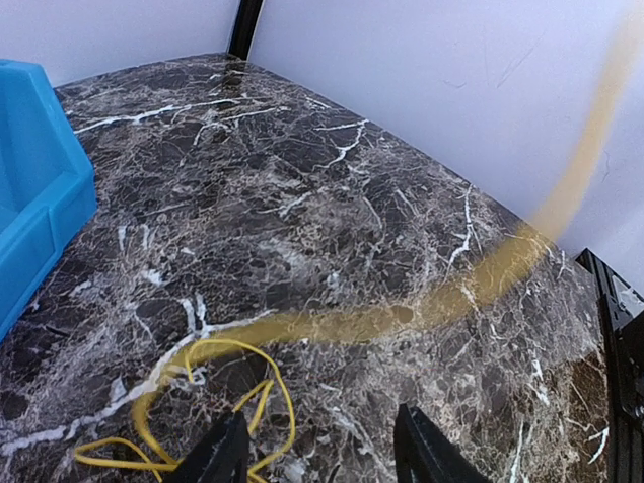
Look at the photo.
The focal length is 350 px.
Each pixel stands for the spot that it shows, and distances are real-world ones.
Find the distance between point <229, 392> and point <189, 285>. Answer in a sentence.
My estimate is 7.1 cm.
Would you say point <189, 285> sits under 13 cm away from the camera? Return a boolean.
False
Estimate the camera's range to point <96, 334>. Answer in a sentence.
It's roughly 15.6 cm from the lens.
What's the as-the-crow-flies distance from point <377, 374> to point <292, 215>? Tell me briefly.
Close to 14.1 cm.
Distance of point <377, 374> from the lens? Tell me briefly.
Around 19.8 cm.
